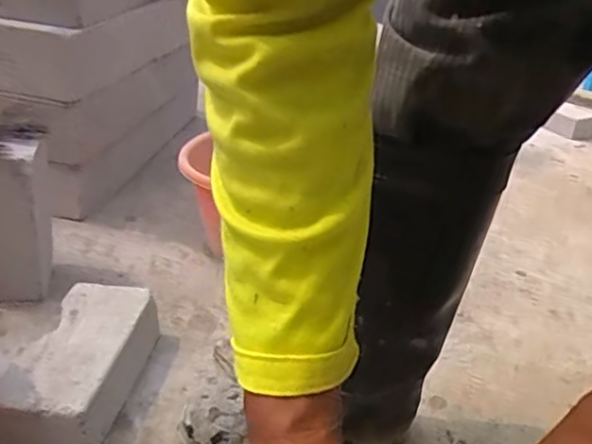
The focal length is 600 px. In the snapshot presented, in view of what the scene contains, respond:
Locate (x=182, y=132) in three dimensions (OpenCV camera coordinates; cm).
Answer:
(-26.5, -20.8, 140.3)

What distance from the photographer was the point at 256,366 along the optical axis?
297 millimetres

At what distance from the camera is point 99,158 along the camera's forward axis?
3.319ft

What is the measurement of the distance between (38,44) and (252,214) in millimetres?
734

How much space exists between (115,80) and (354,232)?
2.657 feet

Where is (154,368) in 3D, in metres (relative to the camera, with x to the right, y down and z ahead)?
(-0.163, 0.170, 0.700)

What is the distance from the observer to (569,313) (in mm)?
904

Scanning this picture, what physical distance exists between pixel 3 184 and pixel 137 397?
294 mm

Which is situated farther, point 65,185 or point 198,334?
point 65,185

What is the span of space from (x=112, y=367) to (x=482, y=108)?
438mm

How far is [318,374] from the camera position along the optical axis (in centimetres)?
29.2

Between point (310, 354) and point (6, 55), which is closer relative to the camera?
point (310, 354)

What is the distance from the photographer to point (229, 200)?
298 mm

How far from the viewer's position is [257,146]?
0.28m

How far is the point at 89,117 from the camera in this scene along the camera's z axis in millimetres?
949

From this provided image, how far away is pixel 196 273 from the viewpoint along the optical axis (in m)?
0.88

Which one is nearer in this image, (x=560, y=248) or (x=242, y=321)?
(x=242, y=321)

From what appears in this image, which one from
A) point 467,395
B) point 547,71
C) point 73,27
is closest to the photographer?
point 547,71

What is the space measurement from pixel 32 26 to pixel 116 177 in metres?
0.31

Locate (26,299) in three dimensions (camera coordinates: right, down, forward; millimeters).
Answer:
(-345, 100, 778)

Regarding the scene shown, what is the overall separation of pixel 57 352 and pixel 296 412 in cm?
41.4

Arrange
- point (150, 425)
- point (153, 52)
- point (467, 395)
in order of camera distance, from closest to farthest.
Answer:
point (150, 425), point (467, 395), point (153, 52)

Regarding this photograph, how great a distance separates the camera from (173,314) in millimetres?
785
